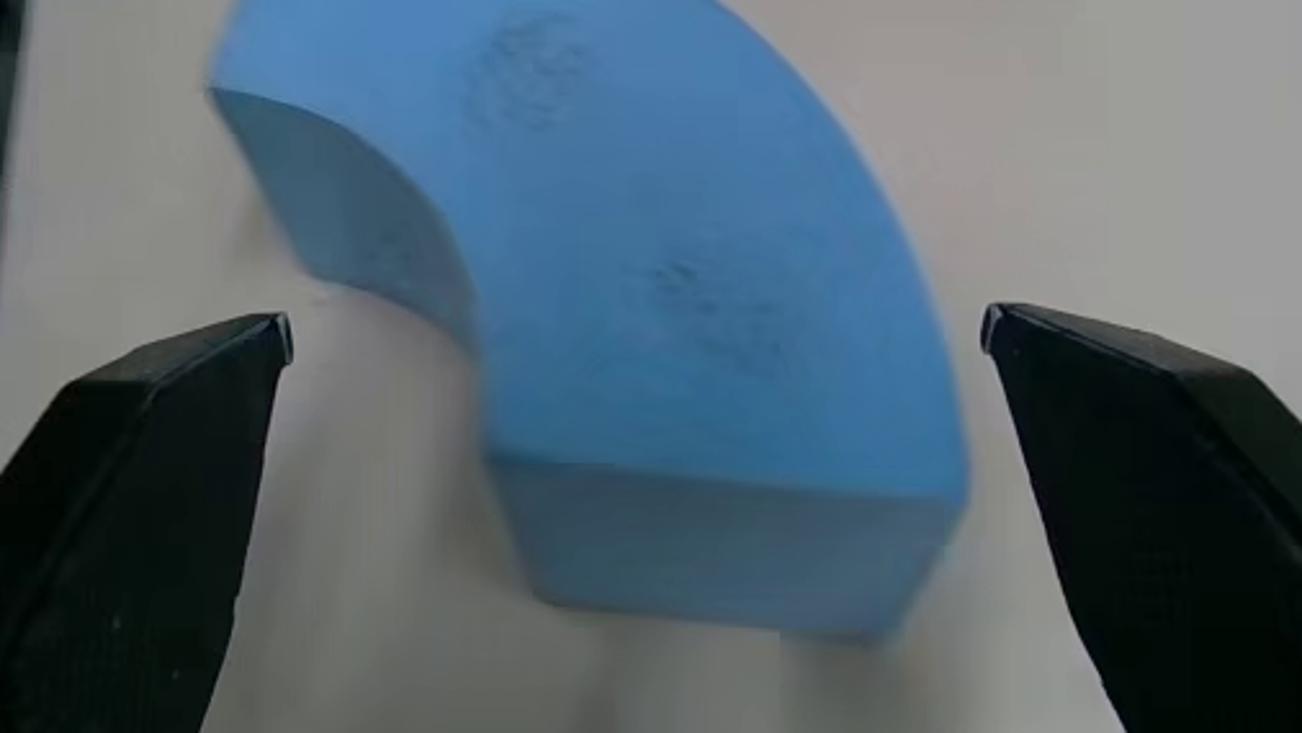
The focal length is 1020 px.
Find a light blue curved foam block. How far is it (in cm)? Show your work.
Pixel: (616, 232)
Edges: (467, 346), (817, 97)
Size in the image = sqrt((817 - 467)^2 + (346 - 97)^2) = 430 px
Actual size: about 4.9 cm
Depth = focal length * actual size / size in the image = 1020 * 4.9 / 430 = 11.6 cm
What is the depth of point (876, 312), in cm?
10.4
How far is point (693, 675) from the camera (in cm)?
12.5
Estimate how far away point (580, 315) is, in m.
0.105
